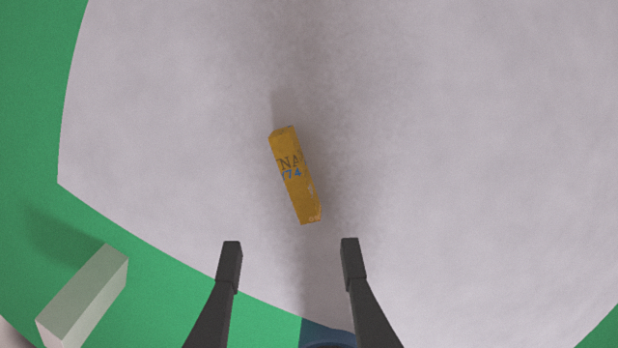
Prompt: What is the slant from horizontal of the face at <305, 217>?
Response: 0 degrees

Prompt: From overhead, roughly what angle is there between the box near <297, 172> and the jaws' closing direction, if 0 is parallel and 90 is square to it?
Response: 73 degrees

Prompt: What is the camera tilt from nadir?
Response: 23 degrees

